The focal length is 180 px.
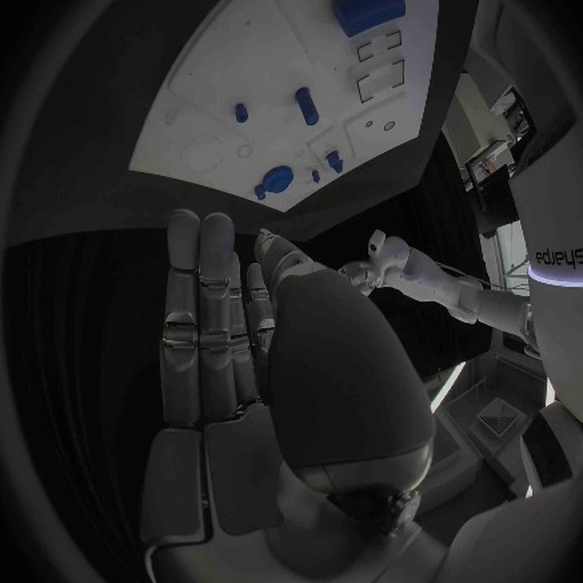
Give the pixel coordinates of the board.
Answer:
(235, 78)

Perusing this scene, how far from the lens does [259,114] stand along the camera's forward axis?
0.563 feet

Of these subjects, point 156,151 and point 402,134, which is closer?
point 156,151

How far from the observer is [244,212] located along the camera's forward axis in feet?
1.360

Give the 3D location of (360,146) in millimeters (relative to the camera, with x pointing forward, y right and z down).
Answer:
(299, 136, -233)

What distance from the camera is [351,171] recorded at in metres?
0.395

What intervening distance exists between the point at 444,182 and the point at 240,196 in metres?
1.594

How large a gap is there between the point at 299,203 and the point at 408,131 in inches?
12.29

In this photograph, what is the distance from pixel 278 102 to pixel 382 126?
20.7cm

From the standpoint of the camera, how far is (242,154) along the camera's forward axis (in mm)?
230

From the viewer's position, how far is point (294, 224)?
0.612 meters

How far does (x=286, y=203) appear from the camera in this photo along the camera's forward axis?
0.446m

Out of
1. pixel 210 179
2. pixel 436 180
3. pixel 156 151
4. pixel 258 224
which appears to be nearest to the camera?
pixel 156 151

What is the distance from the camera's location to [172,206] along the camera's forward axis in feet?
0.880

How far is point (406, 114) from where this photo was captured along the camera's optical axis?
226mm

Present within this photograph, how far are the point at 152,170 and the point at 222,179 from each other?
11.5cm

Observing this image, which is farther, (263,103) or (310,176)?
(310,176)

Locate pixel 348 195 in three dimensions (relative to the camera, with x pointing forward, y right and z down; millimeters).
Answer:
(531, 183, -248)
